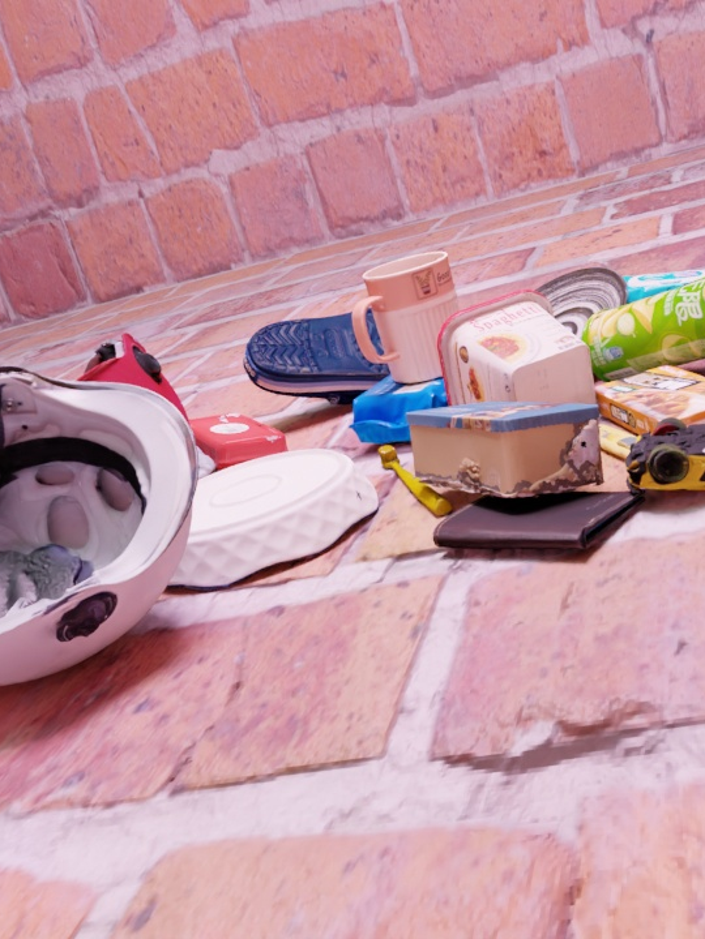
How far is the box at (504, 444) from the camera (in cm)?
90.7
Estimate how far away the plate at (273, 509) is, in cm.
99.1
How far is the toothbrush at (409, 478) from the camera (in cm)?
100.5
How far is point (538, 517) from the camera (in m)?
0.824
